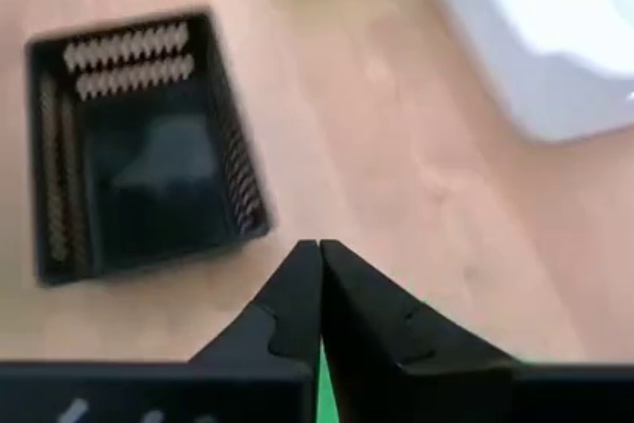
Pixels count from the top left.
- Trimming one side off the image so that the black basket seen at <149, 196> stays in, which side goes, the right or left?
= right
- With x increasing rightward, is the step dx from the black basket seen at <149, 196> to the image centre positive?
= yes
